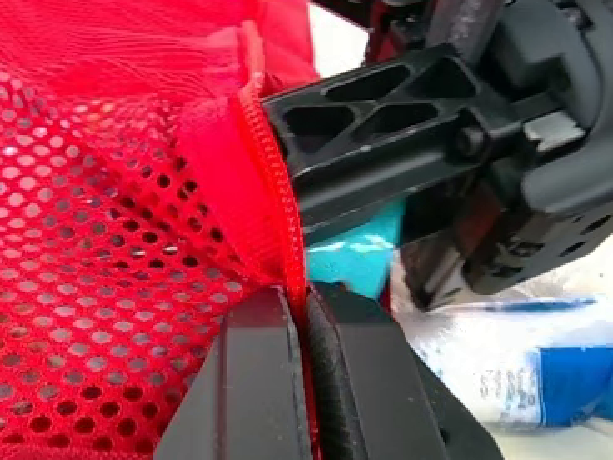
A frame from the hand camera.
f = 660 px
Estimate how far from the lens pixel (523, 240) is.
Answer:
The depth is 12.3 cm.
please estimate depth for the small teal packet near (355, 252)
Answer:
That's 11.5 cm.
Find the depth of pixel (105, 164).
Answer:
Pixel (105, 164) sits about 14.0 cm away.
How far do you reckon the small teal packet near (355, 252) is from pixel (112, 237)?
Answer:
That's roughly 4.9 cm.
